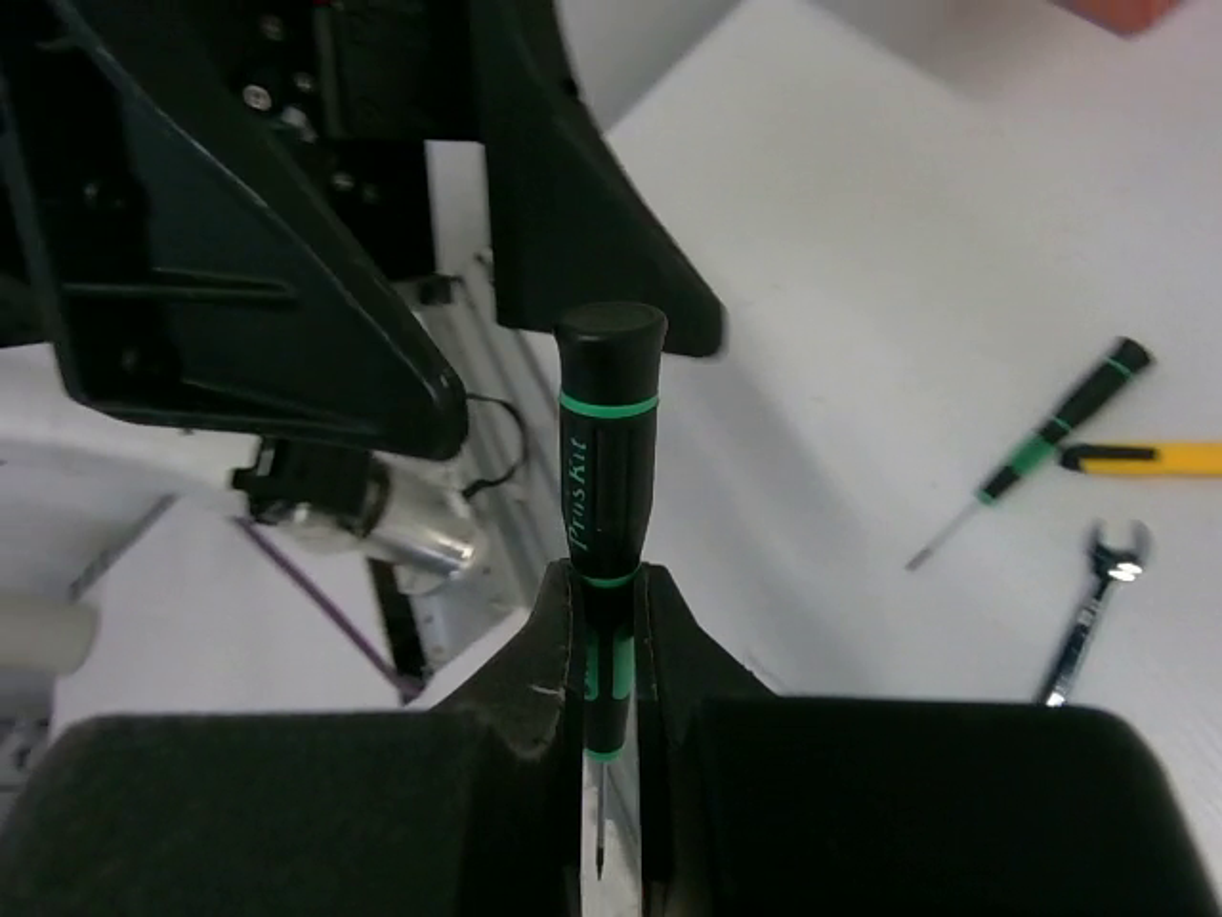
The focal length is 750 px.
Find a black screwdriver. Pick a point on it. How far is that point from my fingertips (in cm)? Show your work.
Where the fingertips would meet: at (610, 582), depth ≈ 14.9 cm
Black screwdriver: at (1131, 358), depth ≈ 34.7 cm
Ahead = object depth - fingertip depth = 34.7 - 14.9 = 19.8 cm
Right of the fingertips ≈ 24.1 cm
Down from the fingertips ≈ -7.3 cm
Total distance = sqrt(ahead^2 + right^2 + down^2) = sqrt(19.8^2 + 24.1^2 + (-7.3)^2) = 32.0 cm
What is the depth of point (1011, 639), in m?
0.341
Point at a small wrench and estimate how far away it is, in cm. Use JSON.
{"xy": [1114, 564], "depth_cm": 32.8}
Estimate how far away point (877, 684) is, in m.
0.366
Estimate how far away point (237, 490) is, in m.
0.426
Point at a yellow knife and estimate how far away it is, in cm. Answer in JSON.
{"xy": [1114, 453], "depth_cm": 33.8}
